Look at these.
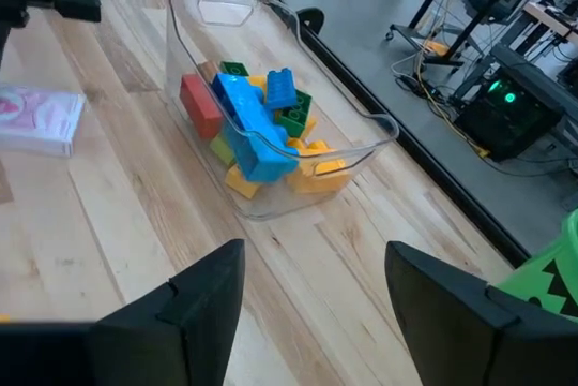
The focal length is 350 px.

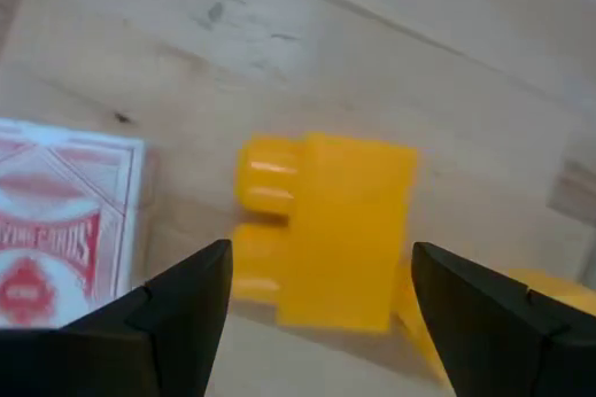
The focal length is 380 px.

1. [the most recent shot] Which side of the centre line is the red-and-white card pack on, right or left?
Left
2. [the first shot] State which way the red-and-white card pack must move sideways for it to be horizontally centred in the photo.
Right
